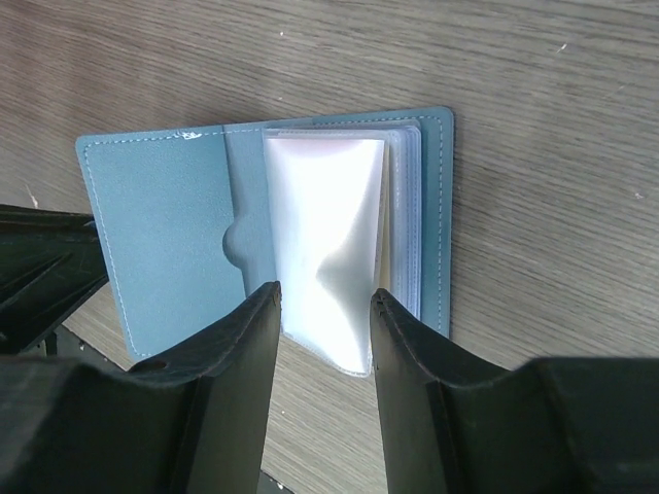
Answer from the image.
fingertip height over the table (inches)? 1.5 in
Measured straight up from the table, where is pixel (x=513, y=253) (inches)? 0.0 in
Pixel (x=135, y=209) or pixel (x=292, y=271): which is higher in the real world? pixel (x=135, y=209)
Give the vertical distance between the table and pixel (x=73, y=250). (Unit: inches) 2.2 in
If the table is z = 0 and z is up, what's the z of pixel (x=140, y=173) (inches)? 1.8 in
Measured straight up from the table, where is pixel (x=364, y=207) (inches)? 1.0 in
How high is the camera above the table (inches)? 6.2 in
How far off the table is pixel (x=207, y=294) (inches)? 1.2 in
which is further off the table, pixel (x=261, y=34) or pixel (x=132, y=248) pixel (x=132, y=248)
